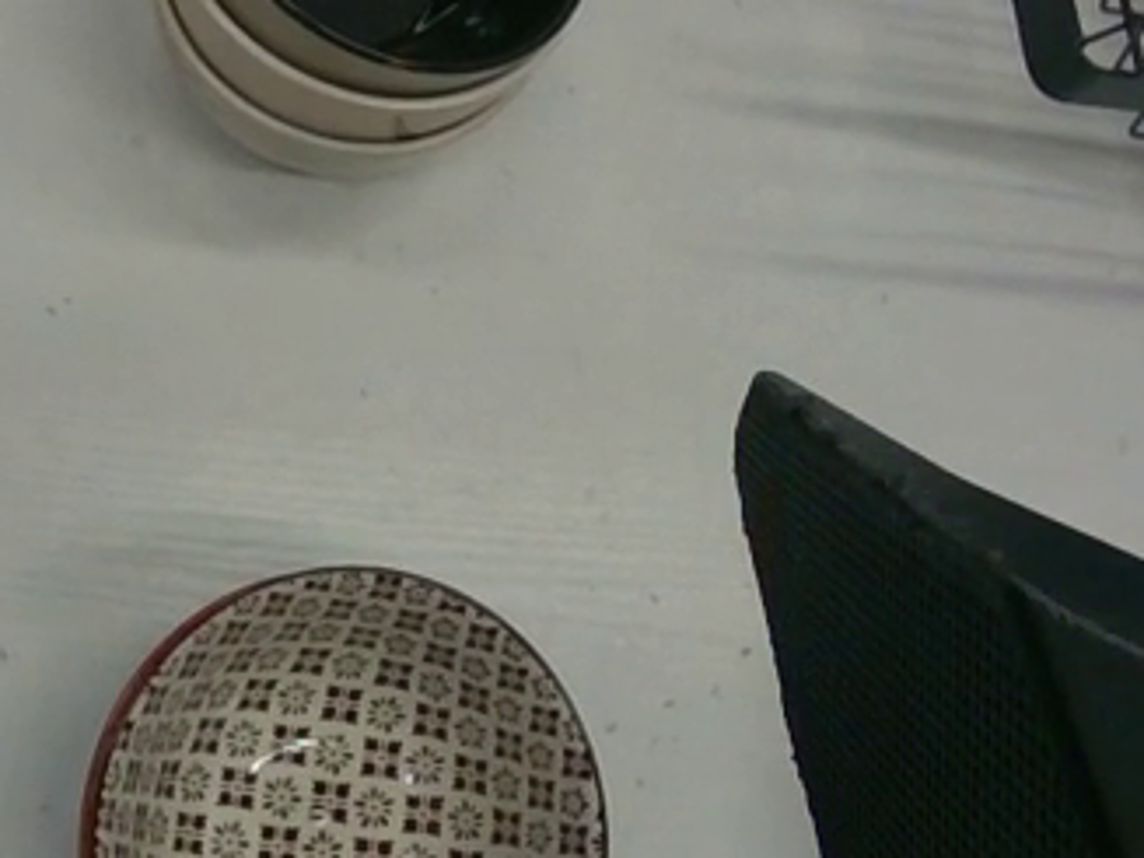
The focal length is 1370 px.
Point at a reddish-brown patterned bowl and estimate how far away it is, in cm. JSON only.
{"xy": [355, 831], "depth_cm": 34.5}
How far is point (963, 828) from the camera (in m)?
0.092
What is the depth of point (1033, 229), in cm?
50.3
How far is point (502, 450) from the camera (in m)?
0.417
